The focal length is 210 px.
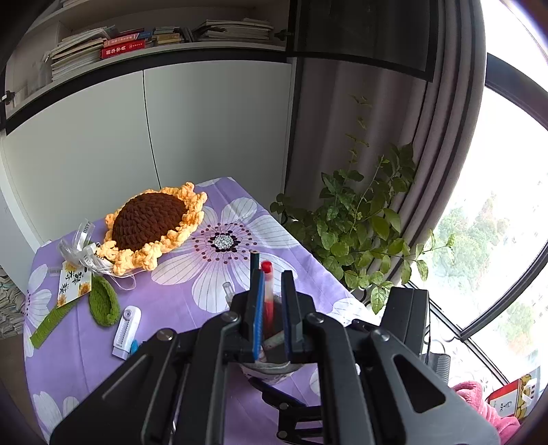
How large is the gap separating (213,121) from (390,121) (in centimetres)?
56.6

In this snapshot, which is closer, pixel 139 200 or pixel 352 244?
pixel 139 200

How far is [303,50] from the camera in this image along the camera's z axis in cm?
55.9

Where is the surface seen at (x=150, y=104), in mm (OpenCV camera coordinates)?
(-353, -338, 449)

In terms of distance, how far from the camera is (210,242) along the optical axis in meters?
0.346

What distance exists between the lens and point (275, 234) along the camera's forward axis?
371 mm

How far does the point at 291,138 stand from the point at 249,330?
0.909 meters

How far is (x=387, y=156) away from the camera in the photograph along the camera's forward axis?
0.561 m

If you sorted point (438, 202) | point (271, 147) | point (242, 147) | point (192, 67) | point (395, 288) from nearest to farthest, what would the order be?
point (395, 288)
point (192, 67)
point (438, 202)
point (242, 147)
point (271, 147)

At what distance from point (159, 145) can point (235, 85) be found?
0.312 meters

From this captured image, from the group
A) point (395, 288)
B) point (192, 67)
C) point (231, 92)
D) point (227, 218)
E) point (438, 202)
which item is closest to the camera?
point (395, 288)

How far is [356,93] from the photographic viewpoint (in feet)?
1.859

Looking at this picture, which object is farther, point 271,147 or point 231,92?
point 271,147

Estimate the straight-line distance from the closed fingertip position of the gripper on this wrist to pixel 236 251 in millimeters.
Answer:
216

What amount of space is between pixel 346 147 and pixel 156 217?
2.179ft

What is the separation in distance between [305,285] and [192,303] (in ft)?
0.534

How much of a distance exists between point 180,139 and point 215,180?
0.230 meters

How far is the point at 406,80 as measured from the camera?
420 millimetres

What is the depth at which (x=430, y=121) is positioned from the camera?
1.372 feet

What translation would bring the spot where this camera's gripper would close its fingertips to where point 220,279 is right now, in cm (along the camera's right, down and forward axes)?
(-7.9, 4.8, 16.3)

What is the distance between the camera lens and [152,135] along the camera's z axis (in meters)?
0.510

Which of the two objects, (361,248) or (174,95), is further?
(361,248)

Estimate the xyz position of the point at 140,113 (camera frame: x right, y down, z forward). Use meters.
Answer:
(-0.382, -0.311, 0.445)

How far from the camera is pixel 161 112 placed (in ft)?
1.592

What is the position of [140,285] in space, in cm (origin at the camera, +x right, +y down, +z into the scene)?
(-20.6, 9.4, 26.3)

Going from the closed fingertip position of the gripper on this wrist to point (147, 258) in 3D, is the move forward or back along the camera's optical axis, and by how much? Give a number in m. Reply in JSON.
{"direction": "forward", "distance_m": 0.105}

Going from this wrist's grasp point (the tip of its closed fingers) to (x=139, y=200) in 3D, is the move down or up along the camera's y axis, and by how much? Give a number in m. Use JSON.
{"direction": "up", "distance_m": 0.071}
